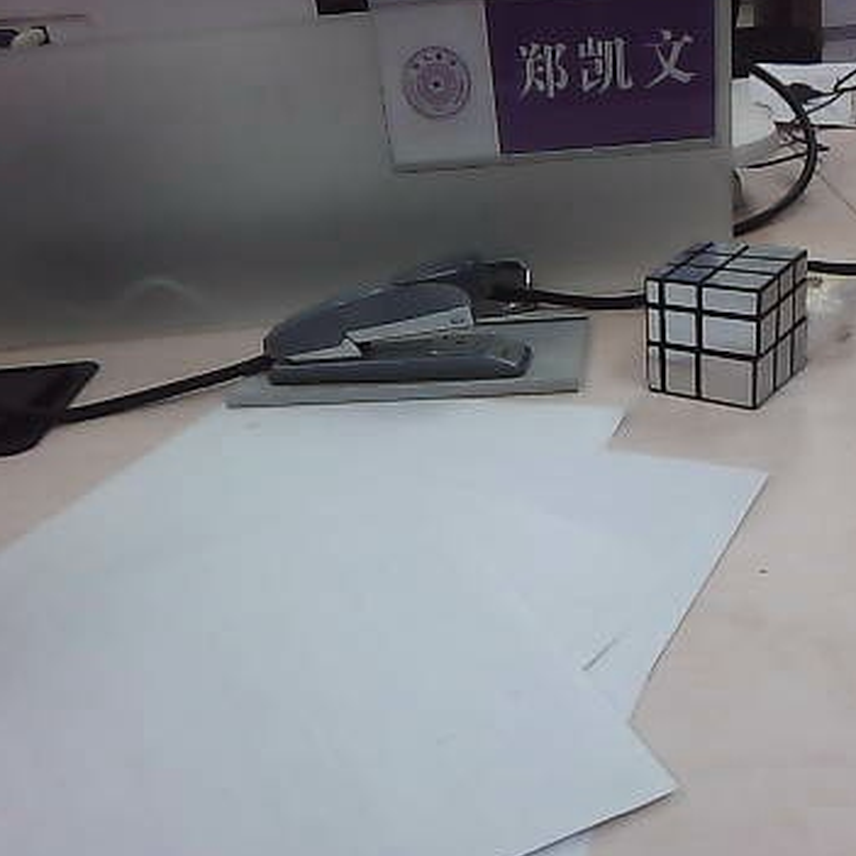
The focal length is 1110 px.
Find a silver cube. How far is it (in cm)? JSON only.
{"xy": [725, 318], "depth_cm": 49.7}
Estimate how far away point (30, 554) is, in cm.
45.5
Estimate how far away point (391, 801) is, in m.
0.31
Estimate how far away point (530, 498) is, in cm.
45.6
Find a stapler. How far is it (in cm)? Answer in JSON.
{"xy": [403, 332], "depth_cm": 56.3}
